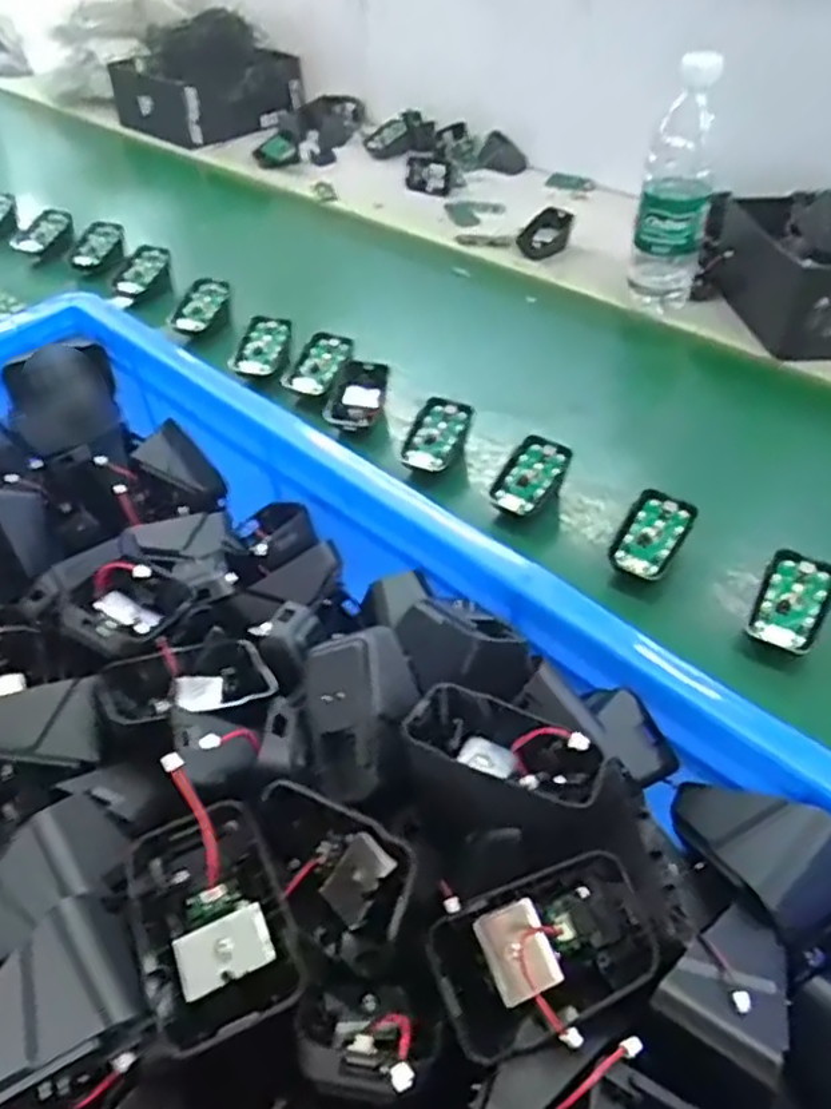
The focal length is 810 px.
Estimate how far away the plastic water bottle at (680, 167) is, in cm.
78.7
